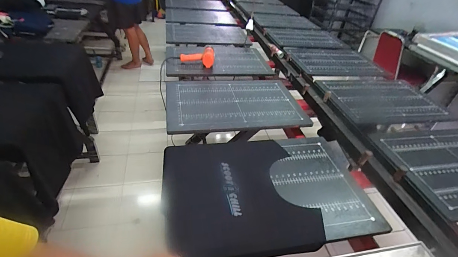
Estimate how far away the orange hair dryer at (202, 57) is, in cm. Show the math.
Opposite edges: (180, 60), (214, 51)
Real span ≈ 19.3 cm
Span in the image = √((214 - 180)² + (60 - 51)²) = 35 px
Focal length ≈ 250 px
Distance = focal length · real span / span in the image = 250 · 19.3 / 35 = 137.9 cm
